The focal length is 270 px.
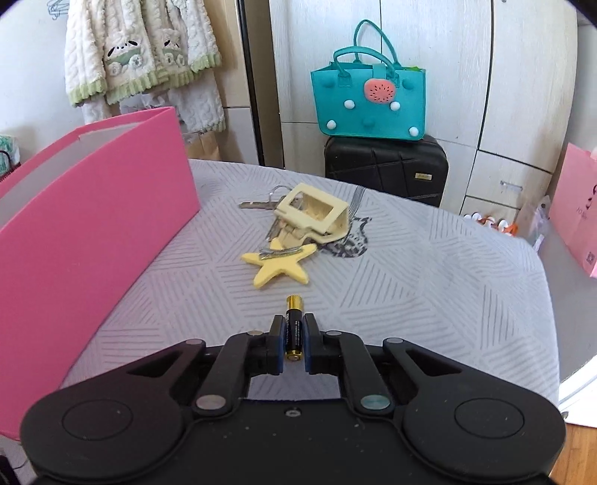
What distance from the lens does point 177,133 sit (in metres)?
0.213

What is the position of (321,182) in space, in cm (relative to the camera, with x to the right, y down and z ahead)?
(3.1, -8.2, 28.7)

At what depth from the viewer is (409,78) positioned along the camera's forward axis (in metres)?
0.549

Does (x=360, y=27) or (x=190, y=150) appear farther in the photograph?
(x=190, y=150)

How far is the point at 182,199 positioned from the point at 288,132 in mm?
832

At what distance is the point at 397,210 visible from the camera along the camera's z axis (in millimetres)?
251

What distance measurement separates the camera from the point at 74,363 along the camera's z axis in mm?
152

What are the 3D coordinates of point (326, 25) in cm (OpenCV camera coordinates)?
(10.9, -73.5, 63.5)

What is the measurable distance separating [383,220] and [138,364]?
227 millimetres

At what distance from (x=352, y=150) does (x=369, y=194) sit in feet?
1.656

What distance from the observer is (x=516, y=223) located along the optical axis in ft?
2.662

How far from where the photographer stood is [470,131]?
0.715m

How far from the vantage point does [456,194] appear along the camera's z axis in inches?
35.38

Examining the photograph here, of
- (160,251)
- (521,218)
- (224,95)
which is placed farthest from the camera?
(224,95)

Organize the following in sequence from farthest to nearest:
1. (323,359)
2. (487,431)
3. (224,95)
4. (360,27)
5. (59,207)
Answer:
(224,95), (360,27), (59,207), (323,359), (487,431)

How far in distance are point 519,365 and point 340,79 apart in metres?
0.720

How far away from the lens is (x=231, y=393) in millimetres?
61

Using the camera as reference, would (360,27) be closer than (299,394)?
No

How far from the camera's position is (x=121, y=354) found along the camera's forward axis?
163 mm

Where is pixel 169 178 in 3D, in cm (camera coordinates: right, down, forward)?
(-10.8, -7.2, 22.0)

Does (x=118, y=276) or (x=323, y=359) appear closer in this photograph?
(x=323, y=359)

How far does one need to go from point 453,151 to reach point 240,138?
894 mm

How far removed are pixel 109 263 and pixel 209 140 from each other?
102.3 cm
